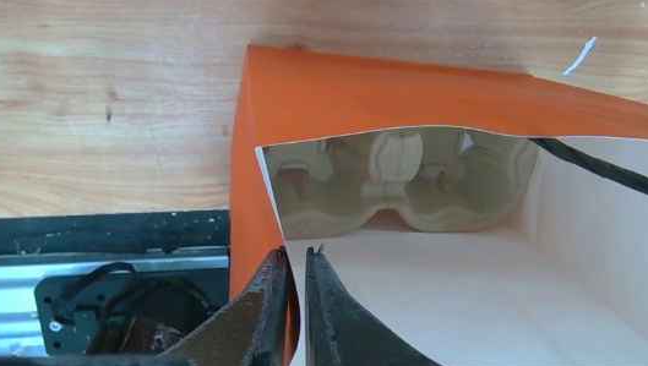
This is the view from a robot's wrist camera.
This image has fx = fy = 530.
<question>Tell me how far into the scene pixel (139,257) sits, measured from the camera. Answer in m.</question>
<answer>0.410 m.</answer>
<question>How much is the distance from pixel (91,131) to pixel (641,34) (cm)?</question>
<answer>40.6 cm.</answer>
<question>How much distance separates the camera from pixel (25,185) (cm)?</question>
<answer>37.3 cm.</answer>
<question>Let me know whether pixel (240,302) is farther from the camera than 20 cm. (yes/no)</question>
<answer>No.</answer>
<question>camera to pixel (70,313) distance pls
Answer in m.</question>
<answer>0.402 m.</answer>
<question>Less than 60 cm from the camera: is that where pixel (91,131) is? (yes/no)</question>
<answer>Yes.</answer>
